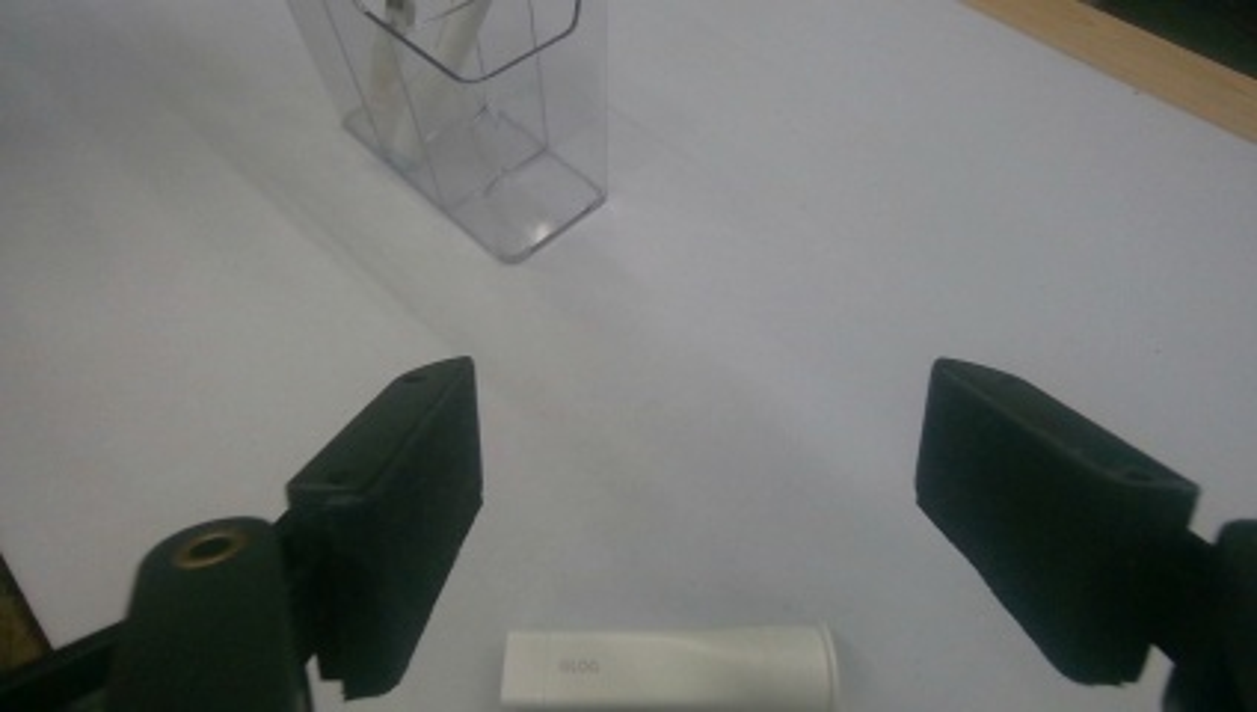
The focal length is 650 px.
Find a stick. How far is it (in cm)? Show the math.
Position in the image: (671, 668)
Opposite edges: (502, 668), (837, 668)
Size in pixels = 837 - 502 = 335 px
Physical size ≈ 8.8 cm
Depth = focal length * physical size / size in pixels = 650 * 8.8 / 335 = 17.1 cm
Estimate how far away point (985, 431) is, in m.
0.081
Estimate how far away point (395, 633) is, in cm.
6.9
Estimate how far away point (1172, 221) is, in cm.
29.2
